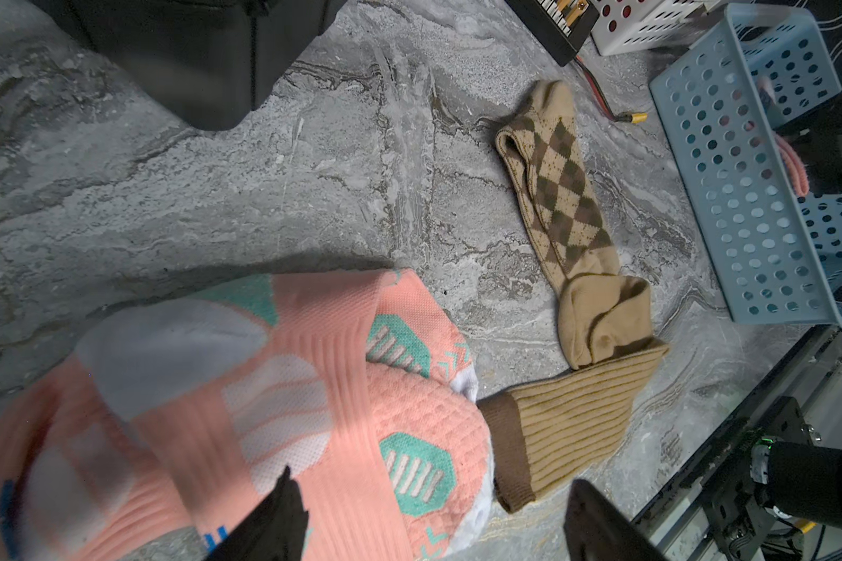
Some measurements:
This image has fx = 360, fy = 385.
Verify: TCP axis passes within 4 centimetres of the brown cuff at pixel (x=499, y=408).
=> Nope.
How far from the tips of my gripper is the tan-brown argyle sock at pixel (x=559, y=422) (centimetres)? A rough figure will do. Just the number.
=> 19
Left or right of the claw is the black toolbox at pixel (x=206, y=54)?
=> left
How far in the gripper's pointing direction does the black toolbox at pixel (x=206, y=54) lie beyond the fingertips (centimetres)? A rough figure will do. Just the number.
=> 10
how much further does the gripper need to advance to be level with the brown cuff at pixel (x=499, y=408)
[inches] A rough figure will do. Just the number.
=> 5
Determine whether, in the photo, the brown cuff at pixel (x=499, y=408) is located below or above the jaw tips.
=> Above.
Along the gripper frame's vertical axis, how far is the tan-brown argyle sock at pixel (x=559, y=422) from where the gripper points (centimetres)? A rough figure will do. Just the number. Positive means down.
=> 10
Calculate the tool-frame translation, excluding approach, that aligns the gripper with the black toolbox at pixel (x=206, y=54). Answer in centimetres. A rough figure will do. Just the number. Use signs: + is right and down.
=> -9, -11
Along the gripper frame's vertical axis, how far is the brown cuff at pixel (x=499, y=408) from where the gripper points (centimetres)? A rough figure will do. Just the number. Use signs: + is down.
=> 8
